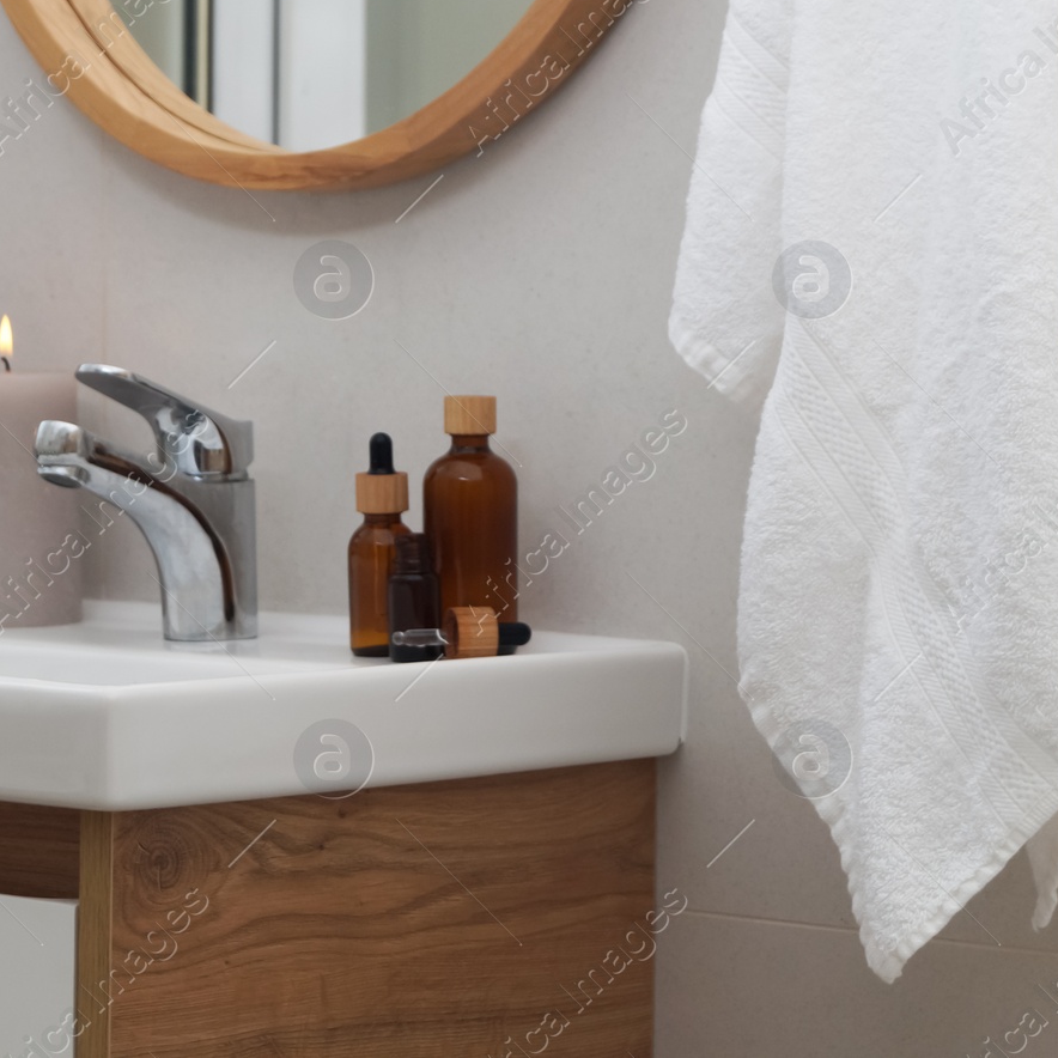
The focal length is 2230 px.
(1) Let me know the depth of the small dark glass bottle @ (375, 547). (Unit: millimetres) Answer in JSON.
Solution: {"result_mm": 1016}
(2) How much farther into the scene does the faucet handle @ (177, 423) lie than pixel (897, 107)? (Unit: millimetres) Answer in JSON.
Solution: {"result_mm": 158}
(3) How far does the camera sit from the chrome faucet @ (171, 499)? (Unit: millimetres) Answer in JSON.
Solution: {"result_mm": 1068}
